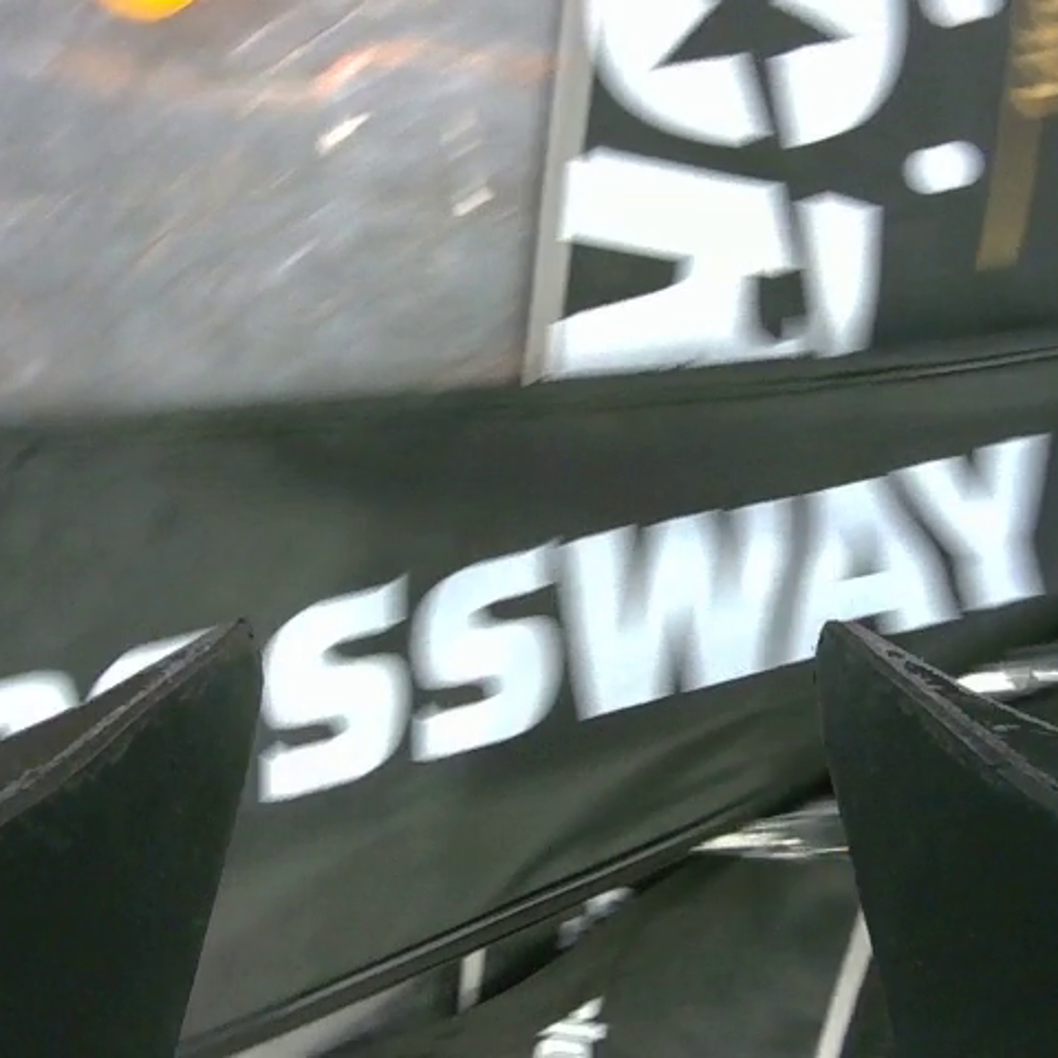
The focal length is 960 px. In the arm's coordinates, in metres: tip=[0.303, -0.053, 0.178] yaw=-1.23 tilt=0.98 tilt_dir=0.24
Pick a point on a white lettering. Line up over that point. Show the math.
White lettering: pixel (325, 693)
Spot straight below the gripper: (479, 637)
Offset right in the picture ≈ -0.041 m
Offset up in the picture ≈ -0.015 m
Picture right, in the arm's axes = (cos(yaw), sin(yaw)) = (cos(-1.23), sin(-1.23)) = (0.334, -0.942)
Picture up, in the arm's axes = (-sin(yaw), cos(yaw)) = (0.942, 0.334)
Move = offset right * picture right + offset up * picture up = -0.041 * (0.334, -0.942) + (-0.015) * (0.942, 0.334) = (-0.028, 0.034) m
Goal = tip + move = (0.303, -0.053) + (-0.028, 0.034) = (0.275, -0.019) m
Distance to move = sqrt((-0.028)^2 + 0.034^2) = 0.044 m
Lined up before moving (within 0.02 m)? 0.044 >= 0.02, so no
